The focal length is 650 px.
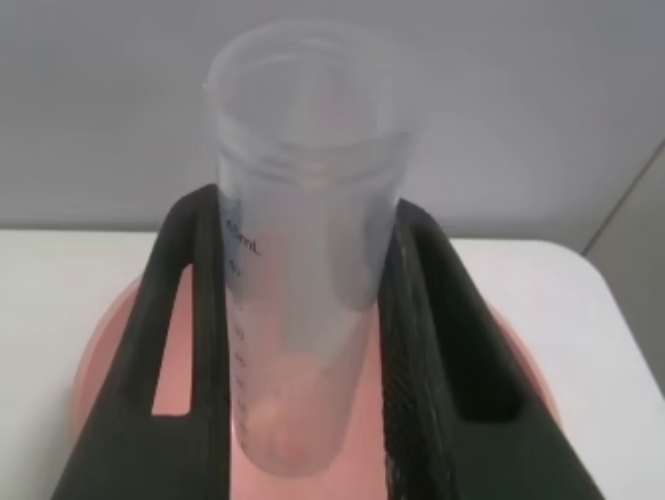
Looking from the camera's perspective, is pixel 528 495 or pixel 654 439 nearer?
pixel 528 495

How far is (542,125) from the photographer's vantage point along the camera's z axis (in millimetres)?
312

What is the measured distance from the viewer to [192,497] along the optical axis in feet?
0.231

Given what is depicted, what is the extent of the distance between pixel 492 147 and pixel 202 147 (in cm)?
13.6

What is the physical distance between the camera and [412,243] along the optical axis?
4.42 inches

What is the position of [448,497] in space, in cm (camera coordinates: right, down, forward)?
(1.2, 2.7, 7.3)

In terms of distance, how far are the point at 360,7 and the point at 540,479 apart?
21.1cm

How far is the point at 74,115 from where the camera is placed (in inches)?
10.34

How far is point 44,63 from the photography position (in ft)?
0.795

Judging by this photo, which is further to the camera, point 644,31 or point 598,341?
point 598,341

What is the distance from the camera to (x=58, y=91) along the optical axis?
25.3 cm

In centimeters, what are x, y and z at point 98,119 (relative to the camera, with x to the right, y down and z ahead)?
(-10.0, -5.6, 26.7)

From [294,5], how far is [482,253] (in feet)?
0.568

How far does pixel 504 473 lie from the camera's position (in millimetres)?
76

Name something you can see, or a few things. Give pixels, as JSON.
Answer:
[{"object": "pink bowl", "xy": [104, 353]}]

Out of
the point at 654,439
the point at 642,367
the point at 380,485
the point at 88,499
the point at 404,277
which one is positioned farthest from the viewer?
the point at 642,367

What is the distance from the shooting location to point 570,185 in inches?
13.71

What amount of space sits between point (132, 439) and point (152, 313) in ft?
0.077
